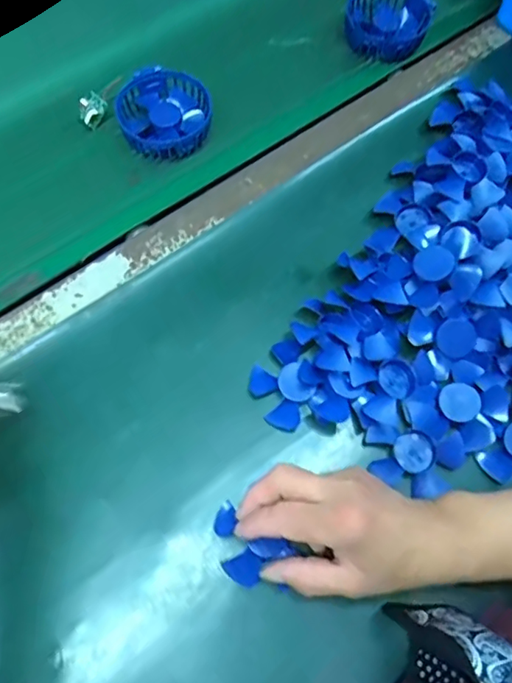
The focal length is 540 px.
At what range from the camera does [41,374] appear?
1.375 feet

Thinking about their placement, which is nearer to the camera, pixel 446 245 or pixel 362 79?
pixel 446 245

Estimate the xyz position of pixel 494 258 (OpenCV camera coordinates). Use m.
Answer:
(0.197, -0.068, 0.444)

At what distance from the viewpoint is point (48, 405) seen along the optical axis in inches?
16.13

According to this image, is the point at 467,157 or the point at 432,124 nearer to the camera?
the point at 467,157

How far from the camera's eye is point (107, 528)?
392 mm

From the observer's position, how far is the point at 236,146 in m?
0.55

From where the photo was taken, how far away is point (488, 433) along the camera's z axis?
1.353 ft

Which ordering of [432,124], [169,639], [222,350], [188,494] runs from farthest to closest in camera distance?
[432,124]
[222,350]
[188,494]
[169,639]

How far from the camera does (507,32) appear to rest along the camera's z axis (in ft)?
1.99

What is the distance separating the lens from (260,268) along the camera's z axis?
0.48 meters

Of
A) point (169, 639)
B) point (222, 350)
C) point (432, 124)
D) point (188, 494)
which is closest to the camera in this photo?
point (169, 639)

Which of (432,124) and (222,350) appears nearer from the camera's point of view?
(222,350)

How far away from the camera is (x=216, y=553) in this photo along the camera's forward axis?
1.266 ft

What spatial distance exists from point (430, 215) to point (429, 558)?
0.932 feet

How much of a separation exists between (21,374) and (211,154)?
278mm

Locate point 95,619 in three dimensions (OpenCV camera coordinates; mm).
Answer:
(-108, 187, 369)

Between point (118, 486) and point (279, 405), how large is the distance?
13.5 centimetres

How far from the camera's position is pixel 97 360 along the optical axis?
43.1cm

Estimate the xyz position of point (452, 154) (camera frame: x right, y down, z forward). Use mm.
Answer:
(176, -168, 481)

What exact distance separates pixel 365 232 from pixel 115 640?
37.9 cm

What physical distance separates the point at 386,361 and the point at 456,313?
0.07 metres

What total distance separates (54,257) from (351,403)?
0.29 metres
